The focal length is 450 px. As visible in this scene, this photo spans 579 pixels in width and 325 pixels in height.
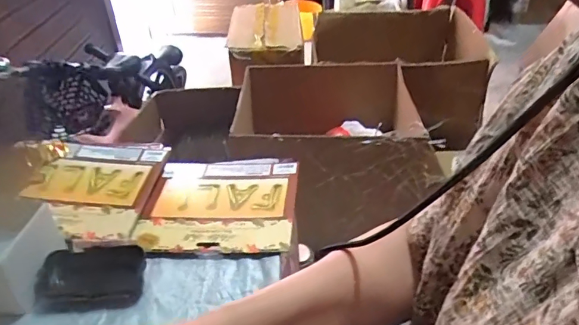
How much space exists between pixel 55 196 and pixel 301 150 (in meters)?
0.530

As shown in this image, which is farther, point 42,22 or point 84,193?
point 42,22

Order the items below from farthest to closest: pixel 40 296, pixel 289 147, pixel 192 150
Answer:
pixel 192 150 → pixel 289 147 → pixel 40 296

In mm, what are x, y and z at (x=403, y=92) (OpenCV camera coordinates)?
(293, -179, 1159)

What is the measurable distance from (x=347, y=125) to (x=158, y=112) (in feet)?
2.010

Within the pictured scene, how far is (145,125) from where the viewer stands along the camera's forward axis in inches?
56.82

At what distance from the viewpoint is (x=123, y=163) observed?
0.626 m

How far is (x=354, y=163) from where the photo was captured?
1019 mm

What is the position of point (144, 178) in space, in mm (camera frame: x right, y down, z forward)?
(-193, 21, 603)

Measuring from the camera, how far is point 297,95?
53.09 inches

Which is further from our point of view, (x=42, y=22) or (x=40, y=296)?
(x=42, y=22)

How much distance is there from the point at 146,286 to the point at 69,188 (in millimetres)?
195

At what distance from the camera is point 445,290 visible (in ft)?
1.184

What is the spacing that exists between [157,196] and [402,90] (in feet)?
2.577

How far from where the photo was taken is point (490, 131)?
32.5cm

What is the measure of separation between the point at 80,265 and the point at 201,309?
143 millimetres

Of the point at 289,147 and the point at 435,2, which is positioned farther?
the point at 435,2

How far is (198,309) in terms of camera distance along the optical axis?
464 mm

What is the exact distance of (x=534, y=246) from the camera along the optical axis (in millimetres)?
252

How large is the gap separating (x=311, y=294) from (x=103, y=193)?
1.100ft

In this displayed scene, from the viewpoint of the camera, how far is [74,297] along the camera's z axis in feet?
1.562

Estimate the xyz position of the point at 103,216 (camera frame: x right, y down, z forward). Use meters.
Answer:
(-0.227, 0.067, 0.554)

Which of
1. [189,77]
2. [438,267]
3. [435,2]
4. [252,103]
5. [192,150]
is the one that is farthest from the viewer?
[435,2]
